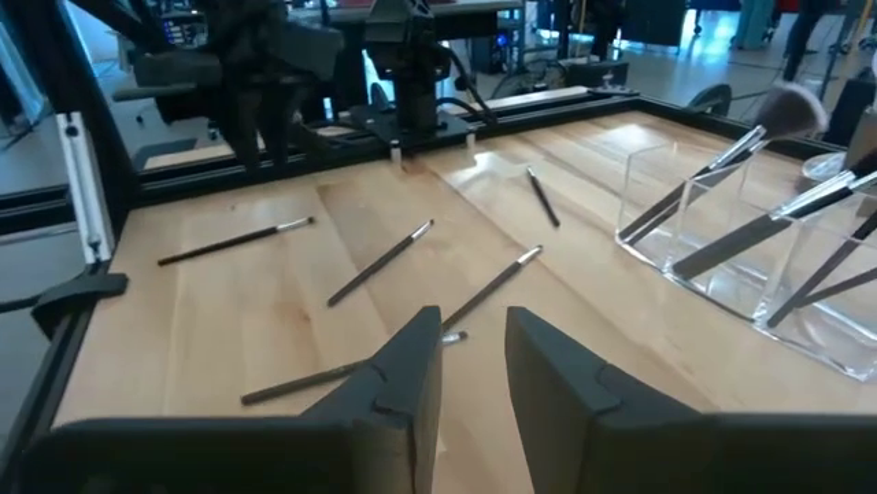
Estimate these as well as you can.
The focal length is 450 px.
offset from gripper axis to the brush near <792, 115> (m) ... right 0.23 and up 0.04
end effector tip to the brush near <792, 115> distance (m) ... 0.31
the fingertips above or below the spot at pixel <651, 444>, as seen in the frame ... above
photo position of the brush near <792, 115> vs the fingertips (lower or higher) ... higher
